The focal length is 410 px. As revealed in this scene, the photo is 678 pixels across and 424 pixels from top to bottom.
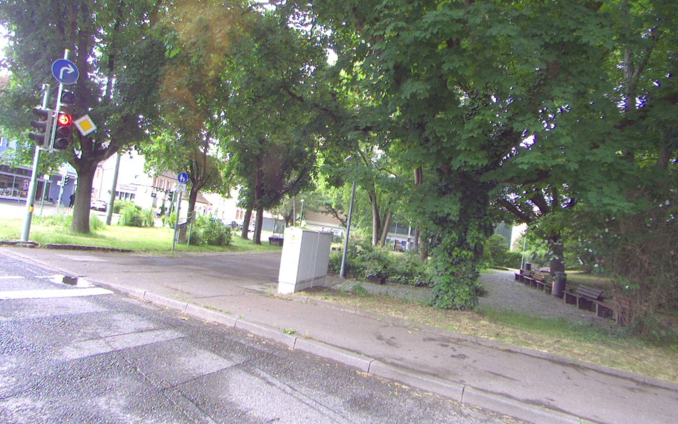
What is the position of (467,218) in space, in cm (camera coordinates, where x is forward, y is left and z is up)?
(863, -265, -13)

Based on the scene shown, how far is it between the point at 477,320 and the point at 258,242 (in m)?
20.7

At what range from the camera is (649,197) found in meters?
7.88

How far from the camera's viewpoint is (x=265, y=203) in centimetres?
2665

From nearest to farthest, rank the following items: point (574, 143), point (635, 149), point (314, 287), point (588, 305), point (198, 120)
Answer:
1. point (574, 143)
2. point (635, 149)
3. point (314, 287)
4. point (198, 120)
5. point (588, 305)

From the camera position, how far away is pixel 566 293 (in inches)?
730

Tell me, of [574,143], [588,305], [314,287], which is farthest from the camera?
[588,305]

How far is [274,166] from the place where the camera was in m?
24.0

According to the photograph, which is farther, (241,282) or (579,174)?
(241,282)

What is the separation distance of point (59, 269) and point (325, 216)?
6450 cm

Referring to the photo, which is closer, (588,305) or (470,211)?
(470,211)

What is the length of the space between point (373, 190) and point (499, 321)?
3.63 m

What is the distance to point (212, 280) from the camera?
30.8ft

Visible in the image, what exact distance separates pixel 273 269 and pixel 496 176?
28.5 ft

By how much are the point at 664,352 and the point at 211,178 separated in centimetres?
3038

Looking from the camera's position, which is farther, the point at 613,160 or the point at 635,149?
the point at 635,149

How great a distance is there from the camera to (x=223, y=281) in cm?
947

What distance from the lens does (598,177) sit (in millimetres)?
6367

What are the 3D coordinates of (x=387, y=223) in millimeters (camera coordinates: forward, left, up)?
(41989, -4883, -1146)

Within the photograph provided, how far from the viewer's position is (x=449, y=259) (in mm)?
8295

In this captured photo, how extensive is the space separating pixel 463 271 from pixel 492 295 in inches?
310

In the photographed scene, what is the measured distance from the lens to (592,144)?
261 inches

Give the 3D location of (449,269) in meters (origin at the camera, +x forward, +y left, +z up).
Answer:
(8.59, -2.29, -1.14)
